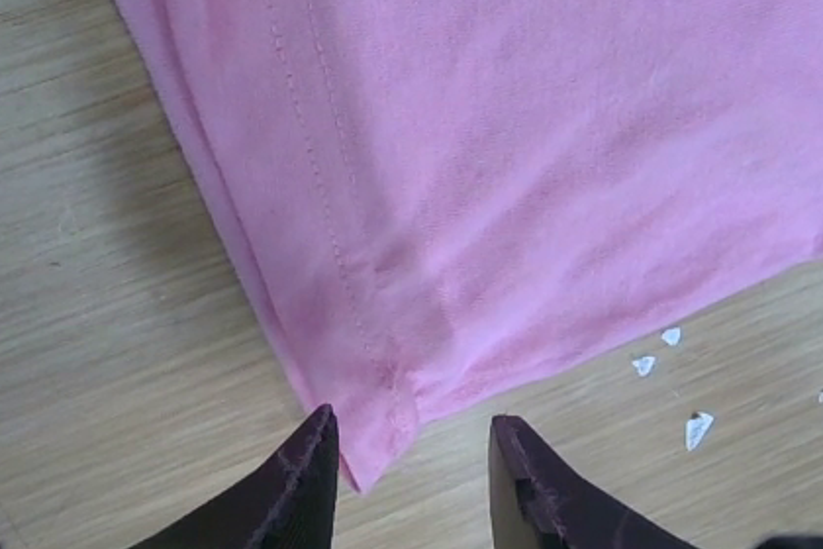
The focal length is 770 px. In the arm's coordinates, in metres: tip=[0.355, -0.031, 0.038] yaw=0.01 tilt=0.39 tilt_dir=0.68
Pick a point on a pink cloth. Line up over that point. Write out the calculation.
Pink cloth: at (504, 110)
Spot straight below the gripper: (384, 351)
Gap right in the image ≈ 0.026 m
Gap up in the image ≈ 0.051 m
Image right, in the arm's axes = (cos(yaw), sin(yaw)) = (cos(0.01), sin(0.01)) = (1.000, 0.010)
Image up, in the arm's axes = (-sin(yaw), cos(yaw)) = (-0.010, 1.000)
Move = gap right × image right + gap up × image up = 0.026 × (1.000, 0.010) + 0.051 × (-0.010, 1.000) = (0.025, 0.051) m
Goal = tip + move = (0.355, -0.031) + (0.025, 0.051) = (0.380, 0.020) m
Distance to move = √(0.025² + 0.051²) = 0.057 m
Lined up before moving (within 0.02 m)? 0.057 ≥ 0.02, so no
